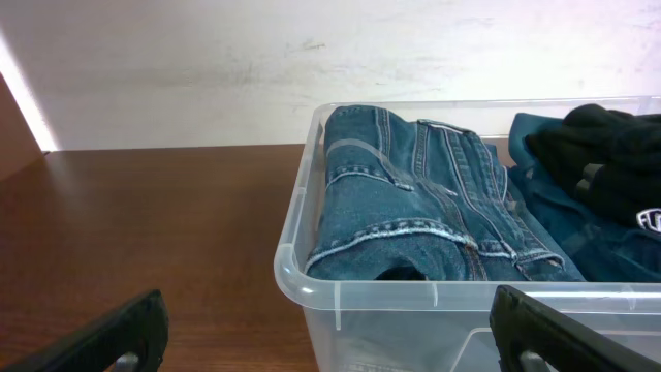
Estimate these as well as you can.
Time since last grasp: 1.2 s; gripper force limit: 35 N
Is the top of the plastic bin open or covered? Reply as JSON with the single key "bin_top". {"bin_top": "open"}
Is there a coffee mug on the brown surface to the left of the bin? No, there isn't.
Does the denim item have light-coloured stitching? Yes, it has light-coloured stitching along its seams.
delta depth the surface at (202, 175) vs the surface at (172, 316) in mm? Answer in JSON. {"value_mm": 242}
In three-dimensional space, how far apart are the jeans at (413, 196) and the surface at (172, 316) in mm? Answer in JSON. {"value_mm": 246}
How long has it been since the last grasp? It has been 1.2 s since the last grasp.
